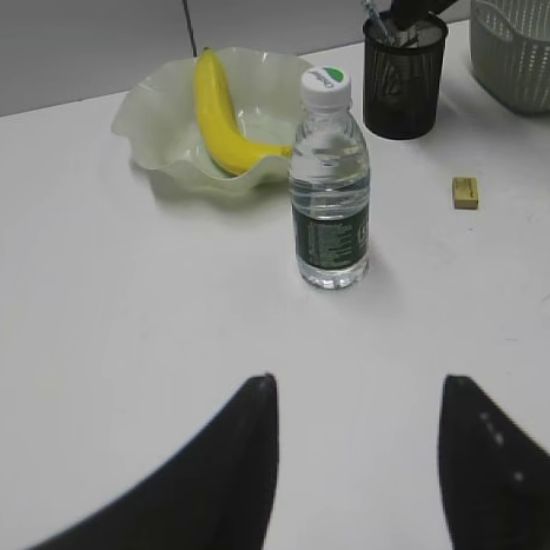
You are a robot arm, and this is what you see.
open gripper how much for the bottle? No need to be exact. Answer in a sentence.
The real width of the bottle is roughly 6 cm.
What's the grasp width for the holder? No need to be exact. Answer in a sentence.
The holder is approximately 8 cm in width.
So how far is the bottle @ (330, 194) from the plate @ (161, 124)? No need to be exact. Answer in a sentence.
The straight-line distance between the bottle and the plate is 28 cm.
